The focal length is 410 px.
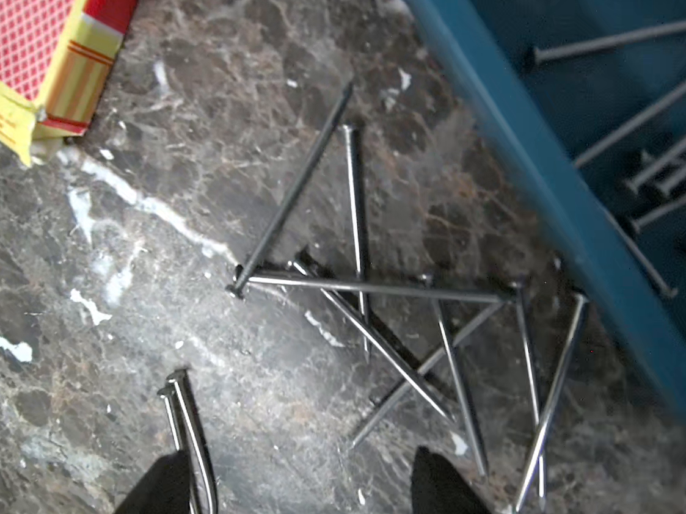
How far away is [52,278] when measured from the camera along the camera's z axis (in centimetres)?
14.9

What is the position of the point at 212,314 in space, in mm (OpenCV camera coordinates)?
(-48, 20, 147)

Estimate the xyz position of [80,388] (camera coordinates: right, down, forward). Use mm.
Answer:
(-106, 49, 157)

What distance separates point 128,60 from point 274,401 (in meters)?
0.125

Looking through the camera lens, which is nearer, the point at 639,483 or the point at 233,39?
the point at 233,39

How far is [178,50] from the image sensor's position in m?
0.130

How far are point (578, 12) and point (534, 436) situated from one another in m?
0.121

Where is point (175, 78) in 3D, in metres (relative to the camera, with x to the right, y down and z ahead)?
(-0.057, -0.057, 0.132)

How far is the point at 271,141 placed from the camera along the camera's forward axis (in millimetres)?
134

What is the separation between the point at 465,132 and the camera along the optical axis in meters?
0.131

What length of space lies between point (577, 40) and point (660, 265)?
0.065 meters

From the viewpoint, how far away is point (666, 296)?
0.423ft

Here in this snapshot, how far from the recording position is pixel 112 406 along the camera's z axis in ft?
0.516

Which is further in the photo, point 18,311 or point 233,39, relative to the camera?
point 18,311

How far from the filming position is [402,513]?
0.514 ft

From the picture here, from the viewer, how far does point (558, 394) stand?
5.58 inches

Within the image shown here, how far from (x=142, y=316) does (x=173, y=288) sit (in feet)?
0.056

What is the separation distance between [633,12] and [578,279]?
0.071 m

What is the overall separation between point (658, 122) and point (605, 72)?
0.75 inches

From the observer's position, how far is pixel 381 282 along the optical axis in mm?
132
